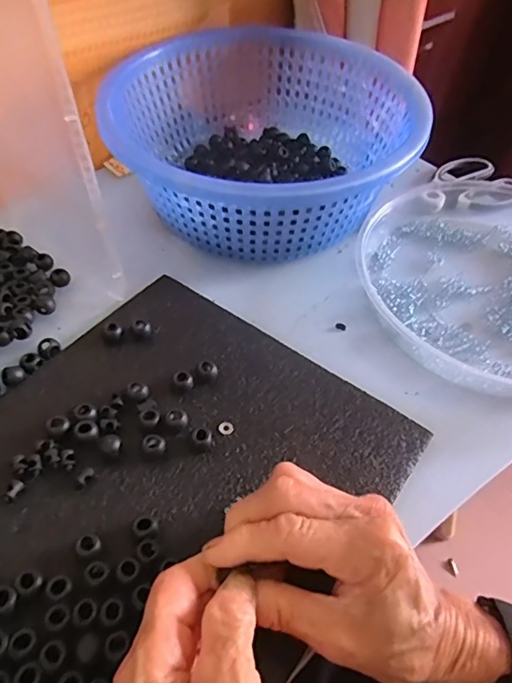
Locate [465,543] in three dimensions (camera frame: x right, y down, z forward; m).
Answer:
(0.411, 0.396, 1.014)

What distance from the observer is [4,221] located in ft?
1.51

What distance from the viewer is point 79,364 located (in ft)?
1.21

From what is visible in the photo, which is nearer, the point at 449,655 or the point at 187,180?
the point at 449,655

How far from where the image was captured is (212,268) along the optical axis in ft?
1.47

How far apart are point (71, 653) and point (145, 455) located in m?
0.11

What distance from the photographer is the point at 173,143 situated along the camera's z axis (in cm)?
55.2

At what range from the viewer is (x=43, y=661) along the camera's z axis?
24.4 centimetres

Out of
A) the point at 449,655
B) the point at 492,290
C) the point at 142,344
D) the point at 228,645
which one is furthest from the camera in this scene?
the point at 492,290

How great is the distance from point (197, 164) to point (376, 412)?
331mm

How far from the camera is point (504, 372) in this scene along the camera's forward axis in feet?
1.25

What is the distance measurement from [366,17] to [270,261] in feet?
1.00

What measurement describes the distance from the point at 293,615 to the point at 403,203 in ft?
1.30

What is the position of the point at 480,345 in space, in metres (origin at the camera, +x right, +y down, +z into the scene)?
(0.175, 0.003, 0.402)

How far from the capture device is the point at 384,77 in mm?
496

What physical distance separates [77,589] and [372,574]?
14.9cm

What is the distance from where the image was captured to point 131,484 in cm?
31.3

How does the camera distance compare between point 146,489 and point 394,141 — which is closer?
point 146,489

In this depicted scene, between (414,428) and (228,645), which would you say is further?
(414,428)

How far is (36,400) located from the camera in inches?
13.83

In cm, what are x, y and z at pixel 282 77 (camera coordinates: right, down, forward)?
(2.8, -28.4, 55.6)

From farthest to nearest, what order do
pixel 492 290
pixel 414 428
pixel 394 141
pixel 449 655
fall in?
pixel 394 141 → pixel 492 290 → pixel 414 428 → pixel 449 655

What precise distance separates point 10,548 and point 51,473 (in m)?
0.05
